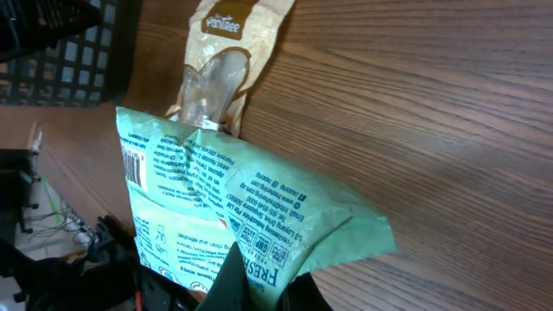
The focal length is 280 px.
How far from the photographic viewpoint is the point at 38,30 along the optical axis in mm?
238

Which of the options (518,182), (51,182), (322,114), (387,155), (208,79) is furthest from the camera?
(51,182)

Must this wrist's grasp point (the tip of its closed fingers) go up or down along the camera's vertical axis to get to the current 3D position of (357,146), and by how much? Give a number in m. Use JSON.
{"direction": "up", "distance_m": 0.042}

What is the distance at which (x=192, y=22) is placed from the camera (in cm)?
36.6

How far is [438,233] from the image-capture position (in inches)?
9.11

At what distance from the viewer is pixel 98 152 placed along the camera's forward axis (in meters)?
0.571

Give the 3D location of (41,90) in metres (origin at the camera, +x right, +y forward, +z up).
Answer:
(-0.339, 0.404, 0.093)

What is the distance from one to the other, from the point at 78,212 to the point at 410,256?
0.682m

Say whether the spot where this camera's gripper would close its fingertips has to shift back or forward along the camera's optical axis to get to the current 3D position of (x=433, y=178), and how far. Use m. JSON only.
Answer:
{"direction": "forward", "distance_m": 0.139}

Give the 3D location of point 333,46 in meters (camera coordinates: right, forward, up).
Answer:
(0.061, 0.286, 0.111)

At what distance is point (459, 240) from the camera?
8.78 inches

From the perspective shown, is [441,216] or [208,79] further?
[208,79]

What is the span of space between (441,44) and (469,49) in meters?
0.021

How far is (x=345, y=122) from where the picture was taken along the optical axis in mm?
278

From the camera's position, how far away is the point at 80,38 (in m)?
0.415

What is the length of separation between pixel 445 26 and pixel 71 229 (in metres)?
3.569

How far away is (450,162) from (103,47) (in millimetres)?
505

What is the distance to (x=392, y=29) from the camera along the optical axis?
0.253 metres

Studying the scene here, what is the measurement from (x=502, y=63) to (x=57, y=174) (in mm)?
877

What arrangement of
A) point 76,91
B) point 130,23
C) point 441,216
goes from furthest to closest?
point 130,23 > point 76,91 > point 441,216

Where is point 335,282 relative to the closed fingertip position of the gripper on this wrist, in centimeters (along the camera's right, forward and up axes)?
(6.3, 18.6, -9.5)

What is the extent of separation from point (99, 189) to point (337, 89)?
0.525 m

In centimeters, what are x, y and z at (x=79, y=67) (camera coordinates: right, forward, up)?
(-29.9, 42.6, 13.3)

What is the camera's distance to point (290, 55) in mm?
314

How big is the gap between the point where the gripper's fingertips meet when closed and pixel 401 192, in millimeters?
191

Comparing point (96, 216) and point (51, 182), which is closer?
point (96, 216)

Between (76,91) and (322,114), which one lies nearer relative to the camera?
(322,114)
